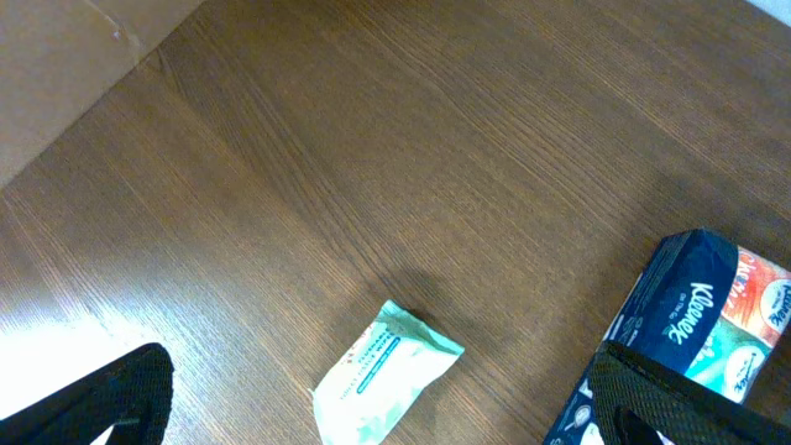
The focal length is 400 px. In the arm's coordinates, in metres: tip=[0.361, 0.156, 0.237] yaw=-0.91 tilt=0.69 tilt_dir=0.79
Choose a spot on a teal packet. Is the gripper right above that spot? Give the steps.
Teal packet: at (399, 356)
Going straight down, the gripper lands at: (425, 332)
Gap right in the picture ≈ -0.018 m
Gap up in the picture ≈ -0.016 m
Picture right, in the arm's axes = (cos(yaw), sin(yaw)) = (cos(-0.91), sin(-0.91)) = (0.614, -0.790)
Picture up, in the arm's axes = (-sin(yaw), cos(yaw)) = (0.790, 0.614)
Move = gap right × picture right + gap up × picture up = -0.018 × (0.614, -0.790) + (-0.016) × (0.790, 0.614) = (-0.024, 0.004) m
Target = tip + move = (0.361, 0.156) + (-0.024, 0.004) = (0.337, 0.160) m
Distance to move = √((-0.024)² + 0.004²) = 0.024 m
Lined up (within 0.02 m)? 0.024 ≥ 0.02, so no
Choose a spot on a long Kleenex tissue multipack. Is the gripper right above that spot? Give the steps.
Long Kleenex tissue multipack: at (701, 319)
Going straight down, the gripper lands at: (425, 332)
Gap right in the picture ≈ 0.180 m
Gap up in the picture ≈ 0.010 m
Picture right, in the arm's axes = (cos(yaw), sin(yaw)) = (cos(-0.91), sin(-0.91)) = (0.614, -0.790)
Picture up, in the arm's axes = (-sin(yaw), cos(yaw)) = (0.790, 0.614)
Move = gap right × picture right + gap up × picture up = 0.180 × (0.614, -0.790) + 0.010 × (0.790, 0.614) = (0.118, -0.136) m
Target = tip + move = (0.361, 0.156) + (0.118, -0.136) = (0.479, 0.020) m
Distance to move = √(0.118² + (-0.136)²) = 0.180 m
Lined up (within 0.02 m)? 0.180 ≥ 0.02, so no
